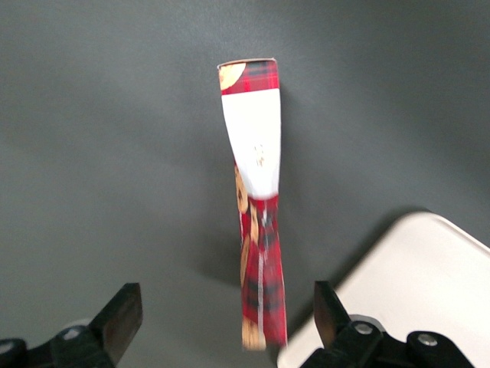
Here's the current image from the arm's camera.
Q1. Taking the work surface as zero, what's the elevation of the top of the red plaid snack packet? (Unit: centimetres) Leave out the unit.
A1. 10.9

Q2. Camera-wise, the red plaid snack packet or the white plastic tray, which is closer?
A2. red plaid snack packet

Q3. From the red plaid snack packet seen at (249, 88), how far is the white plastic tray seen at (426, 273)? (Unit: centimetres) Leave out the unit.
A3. 27.8

